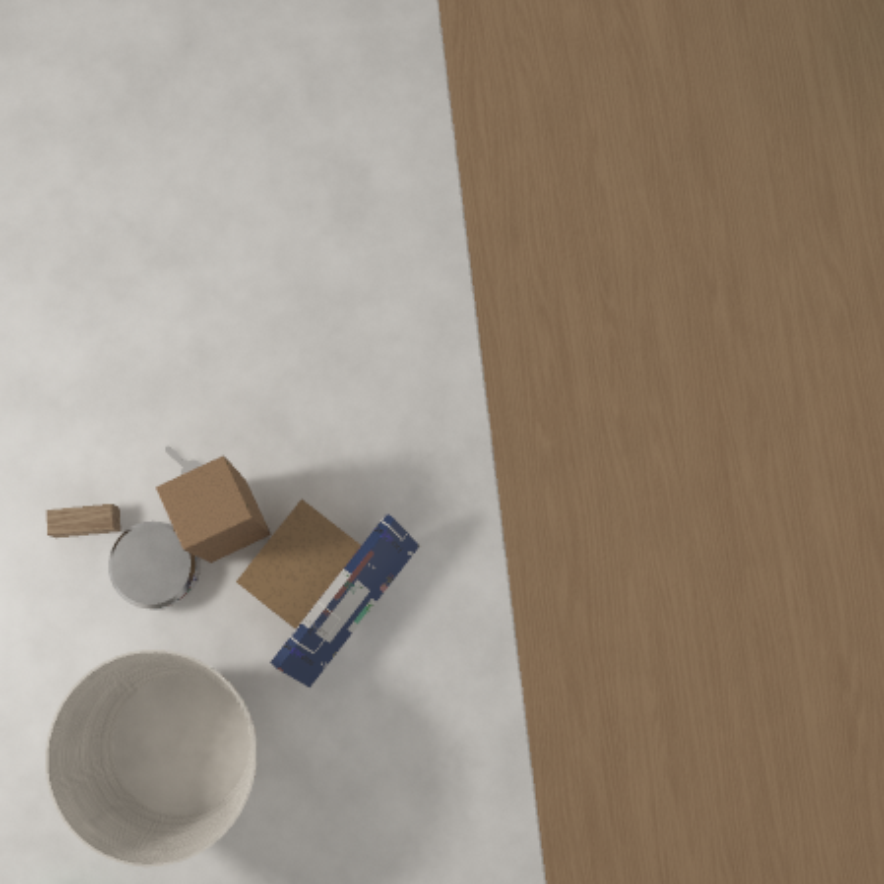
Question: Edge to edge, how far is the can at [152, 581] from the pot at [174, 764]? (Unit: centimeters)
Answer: 6 cm.

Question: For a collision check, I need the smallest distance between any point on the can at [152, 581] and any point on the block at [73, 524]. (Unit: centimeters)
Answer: 1 cm.

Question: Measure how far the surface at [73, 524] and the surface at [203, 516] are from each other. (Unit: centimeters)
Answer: 19 cm.

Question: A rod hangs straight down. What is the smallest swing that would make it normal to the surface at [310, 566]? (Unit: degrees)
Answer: 0 deg.

